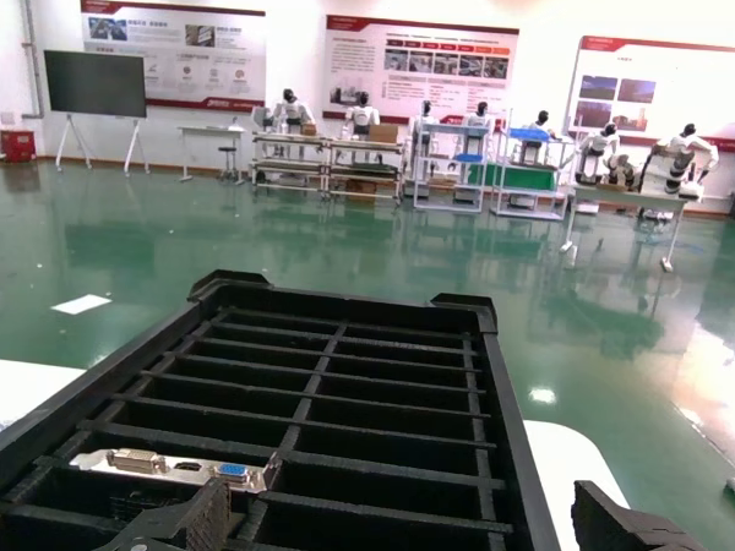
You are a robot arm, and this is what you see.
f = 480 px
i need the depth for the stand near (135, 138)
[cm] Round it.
I'd estimate 647cm.
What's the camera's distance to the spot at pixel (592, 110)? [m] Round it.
5.89m.
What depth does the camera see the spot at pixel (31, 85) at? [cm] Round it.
627cm, roughly.
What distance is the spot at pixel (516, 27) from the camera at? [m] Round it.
Its depth is about 5.79m.
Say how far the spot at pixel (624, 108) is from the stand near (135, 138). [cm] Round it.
Around 629cm.
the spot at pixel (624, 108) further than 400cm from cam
yes
